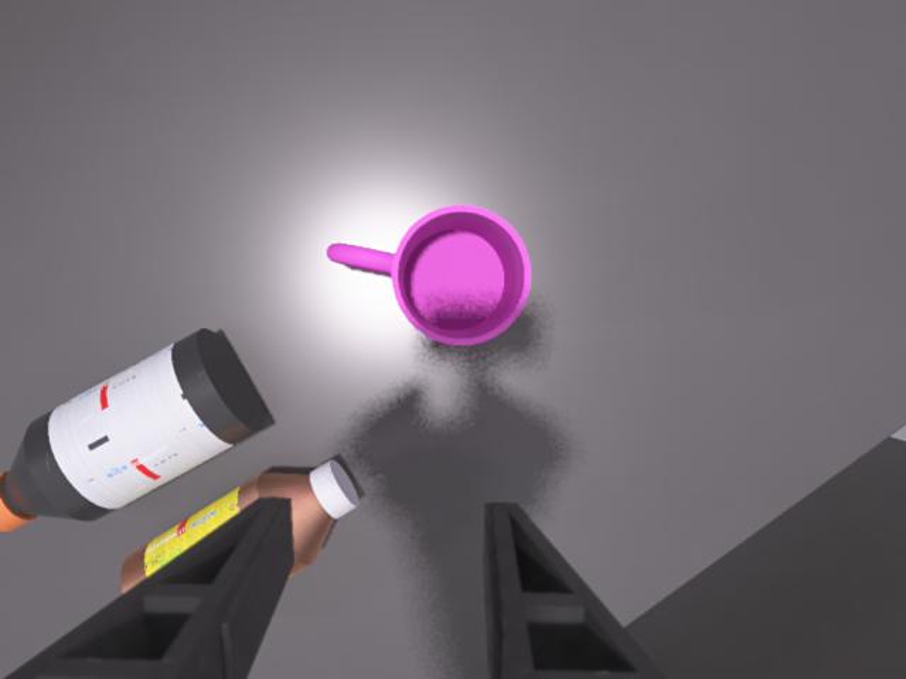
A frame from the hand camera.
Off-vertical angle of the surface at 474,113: 90°
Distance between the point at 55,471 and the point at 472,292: 23.8 centimeters
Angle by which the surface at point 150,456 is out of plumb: 61°
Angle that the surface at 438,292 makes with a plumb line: 90°
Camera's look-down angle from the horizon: 86°
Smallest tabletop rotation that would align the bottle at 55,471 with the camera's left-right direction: 29°
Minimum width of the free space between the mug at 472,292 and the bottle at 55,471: 8.0 centimeters
